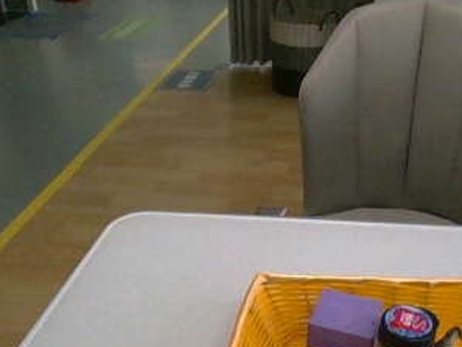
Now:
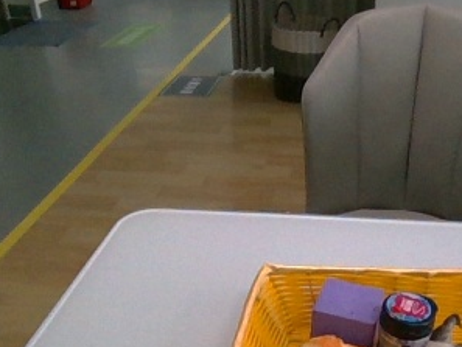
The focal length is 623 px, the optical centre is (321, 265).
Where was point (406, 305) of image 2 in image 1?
[406, 319]
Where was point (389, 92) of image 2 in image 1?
[389, 89]
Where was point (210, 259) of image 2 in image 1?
[204, 264]
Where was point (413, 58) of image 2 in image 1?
[413, 54]
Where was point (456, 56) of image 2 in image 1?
[457, 53]
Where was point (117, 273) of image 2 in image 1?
[107, 279]
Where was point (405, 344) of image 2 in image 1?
out of view
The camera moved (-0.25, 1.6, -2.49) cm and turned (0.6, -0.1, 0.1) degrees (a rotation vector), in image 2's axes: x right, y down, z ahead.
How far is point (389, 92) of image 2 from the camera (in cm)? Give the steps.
In image 1: (389, 89)
Lens distortion: small
Corrected for the turn = (389, 89) rotated by (-0.6, 0.1, -0.1) degrees = (390, 96)
Parallax in y = 96 - 92 = 4 px, too small to triangulate
Estimated depth ≈ 120.8 cm
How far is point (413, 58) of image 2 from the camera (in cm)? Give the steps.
In image 1: (413, 54)
Lens distortion: small
Corrected for the turn = (413, 54) rotated by (-0.6, 0.1, -0.1) degrees = (413, 61)
Parallax in y = 61 - 58 = 3 px, too small to triangulate
Estimated depth ≈ 118.0 cm
